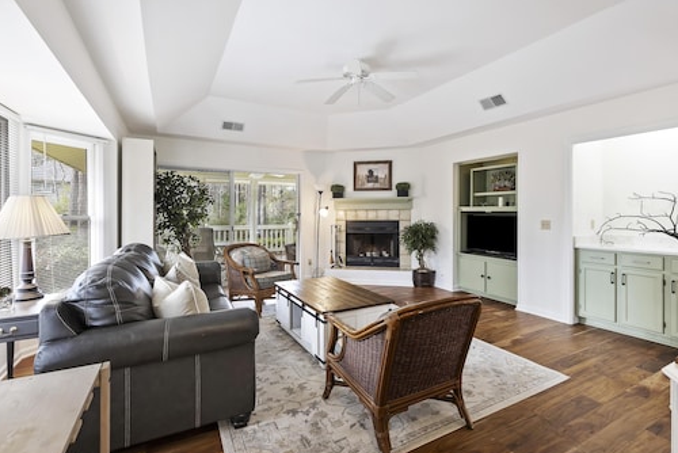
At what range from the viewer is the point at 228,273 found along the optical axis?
179 inches

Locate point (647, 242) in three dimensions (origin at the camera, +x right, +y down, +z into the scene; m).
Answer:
(3.64, 0.18, 3.81)

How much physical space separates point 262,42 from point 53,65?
5.86 feet

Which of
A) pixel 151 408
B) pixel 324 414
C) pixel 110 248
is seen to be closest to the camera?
pixel 151 408

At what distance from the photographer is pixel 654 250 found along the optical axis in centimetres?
338

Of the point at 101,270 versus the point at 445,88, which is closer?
the point at 101,270

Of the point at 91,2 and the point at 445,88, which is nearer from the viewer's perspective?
the point at 91,2

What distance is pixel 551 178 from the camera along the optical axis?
160 inches

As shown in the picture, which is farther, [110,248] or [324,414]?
[110,248]

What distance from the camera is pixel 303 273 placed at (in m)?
6.43

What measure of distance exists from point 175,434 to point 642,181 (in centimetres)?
526

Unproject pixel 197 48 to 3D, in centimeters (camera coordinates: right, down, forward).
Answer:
(-114, -145, 277)

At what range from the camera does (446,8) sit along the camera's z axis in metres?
2.71

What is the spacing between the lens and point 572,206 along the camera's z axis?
3.83 meters

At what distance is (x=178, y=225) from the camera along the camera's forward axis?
5.20 m

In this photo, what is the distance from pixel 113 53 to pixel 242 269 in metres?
2.60

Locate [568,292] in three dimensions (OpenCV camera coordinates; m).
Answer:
(2.73, 0.78, 3.89)

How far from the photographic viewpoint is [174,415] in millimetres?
1933

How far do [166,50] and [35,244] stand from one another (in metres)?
2.04

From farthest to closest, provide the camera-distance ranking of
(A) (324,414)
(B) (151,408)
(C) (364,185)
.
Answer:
(C) (364,185) > (A) (324,414) > (B) (151,408)

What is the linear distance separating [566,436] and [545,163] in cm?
322

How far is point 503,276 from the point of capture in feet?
15.9

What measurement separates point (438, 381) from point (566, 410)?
1.00 metres
